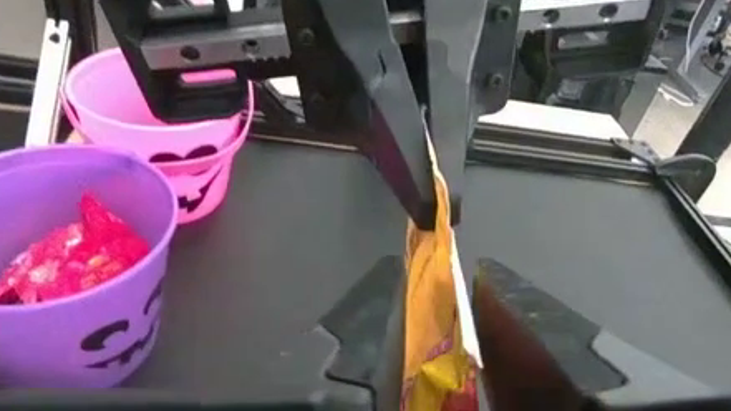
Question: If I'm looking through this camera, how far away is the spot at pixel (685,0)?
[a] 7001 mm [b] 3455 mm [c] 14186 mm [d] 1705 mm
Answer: [b]

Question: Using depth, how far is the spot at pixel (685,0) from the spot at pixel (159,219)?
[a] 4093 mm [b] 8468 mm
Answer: [a]

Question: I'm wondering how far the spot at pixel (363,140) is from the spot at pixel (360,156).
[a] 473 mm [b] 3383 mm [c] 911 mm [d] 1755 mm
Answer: [a]

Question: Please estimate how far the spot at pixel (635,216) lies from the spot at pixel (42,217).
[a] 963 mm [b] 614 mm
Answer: [b]

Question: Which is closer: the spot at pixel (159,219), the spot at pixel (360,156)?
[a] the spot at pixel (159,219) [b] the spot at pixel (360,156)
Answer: [a]

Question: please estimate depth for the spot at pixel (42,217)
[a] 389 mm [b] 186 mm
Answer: [a]

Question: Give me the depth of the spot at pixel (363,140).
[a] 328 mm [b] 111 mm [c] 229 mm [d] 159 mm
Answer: [d]

